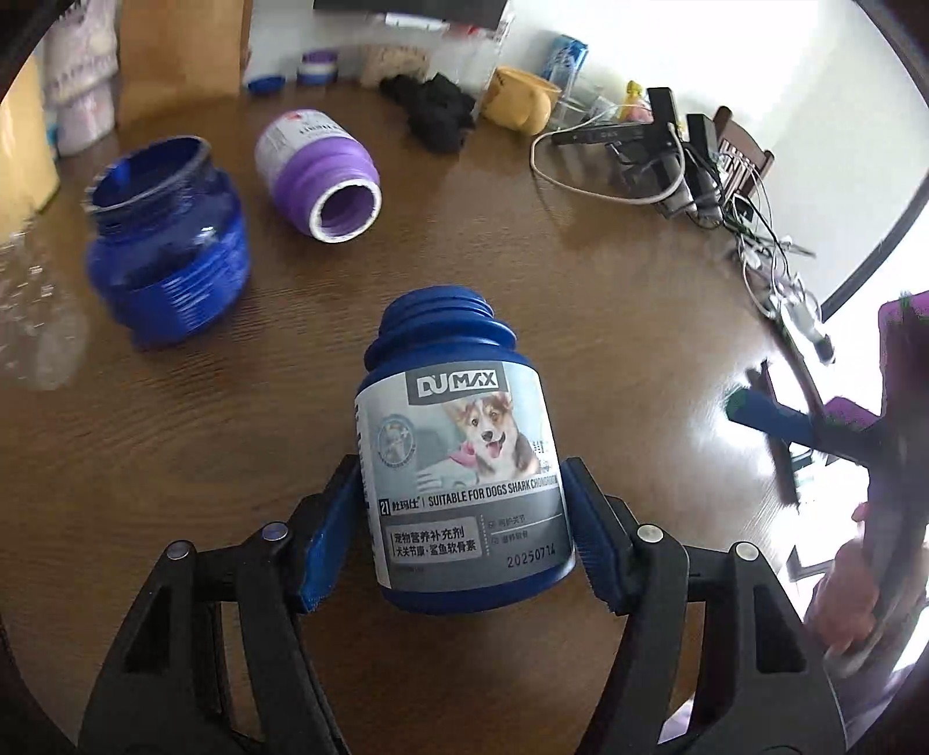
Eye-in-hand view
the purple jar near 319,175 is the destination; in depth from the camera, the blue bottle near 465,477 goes farther
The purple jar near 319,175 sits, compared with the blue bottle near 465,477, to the left in the photo.
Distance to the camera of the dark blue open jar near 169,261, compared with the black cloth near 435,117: closer.
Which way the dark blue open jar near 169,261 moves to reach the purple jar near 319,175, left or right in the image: right.
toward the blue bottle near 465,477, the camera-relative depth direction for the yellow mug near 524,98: closer
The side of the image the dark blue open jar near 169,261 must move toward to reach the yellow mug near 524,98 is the right.
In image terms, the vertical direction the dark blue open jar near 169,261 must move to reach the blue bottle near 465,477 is down.
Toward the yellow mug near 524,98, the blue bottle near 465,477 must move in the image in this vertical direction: up.
